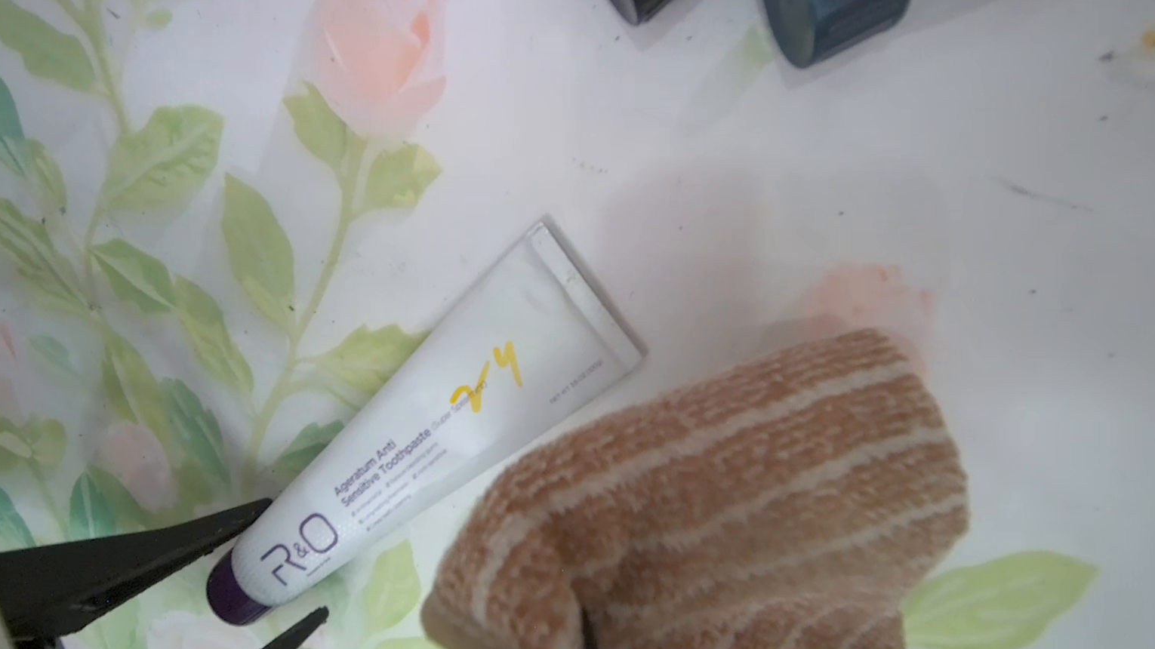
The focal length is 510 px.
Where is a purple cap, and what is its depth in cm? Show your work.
Location: (238, 610)
Opposite edges: (213, 569), (251, 622)
Size in pixels = √((251 - 213)² + (622 - 569)²) = 65 px
Physical size ≈ 2.2 cm
Depth = focal length · physical size / size in pixels = 510 · 2.2 / 65 = 17.3 cm
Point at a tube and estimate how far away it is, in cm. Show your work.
Location: (529, 349)
Opposite edges: (207, 587), (594, 289)
Size in pixels = √((594 - 207)² + (587 - 289)²) = 488 px
Physical size ≈ 16.7 cm
Depth = focal length · physical size / size in pixels = 510 · 16.7 / 488 = 17.5 cm
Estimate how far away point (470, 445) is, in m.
0.17
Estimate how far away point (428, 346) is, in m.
0.17
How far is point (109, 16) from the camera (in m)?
0.17
